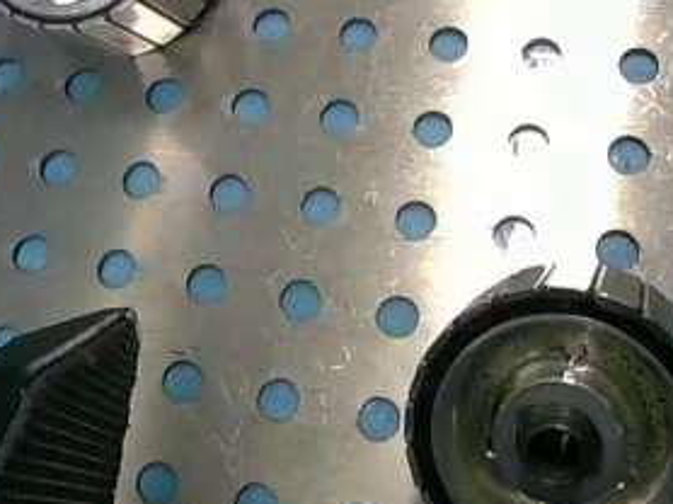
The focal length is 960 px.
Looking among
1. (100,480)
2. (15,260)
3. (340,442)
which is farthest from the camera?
(15,260)

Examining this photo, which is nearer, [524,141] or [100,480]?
[100,480]

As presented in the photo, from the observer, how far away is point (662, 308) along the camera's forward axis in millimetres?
115

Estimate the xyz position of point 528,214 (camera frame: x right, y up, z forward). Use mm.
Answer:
(28, 5, 140)

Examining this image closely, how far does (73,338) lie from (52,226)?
0.226 feet

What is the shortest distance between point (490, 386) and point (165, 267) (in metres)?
0.06

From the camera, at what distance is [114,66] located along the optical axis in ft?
0.53

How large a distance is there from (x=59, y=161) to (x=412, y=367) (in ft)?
0.23

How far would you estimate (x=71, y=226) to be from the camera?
15.6cm

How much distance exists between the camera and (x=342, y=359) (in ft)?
0.46

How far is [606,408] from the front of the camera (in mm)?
108

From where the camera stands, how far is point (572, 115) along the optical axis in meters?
0.14

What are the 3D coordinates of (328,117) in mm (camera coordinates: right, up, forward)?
(-1, 21, 153)

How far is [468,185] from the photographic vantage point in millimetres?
144

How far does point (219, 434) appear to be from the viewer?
14.1cm

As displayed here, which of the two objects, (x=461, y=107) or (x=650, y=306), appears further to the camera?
(x=461, y=107)

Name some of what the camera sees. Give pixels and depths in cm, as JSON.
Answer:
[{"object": "metal roller", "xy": [562, 432], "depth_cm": 10.9}]

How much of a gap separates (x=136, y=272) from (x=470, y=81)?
0.06 meters
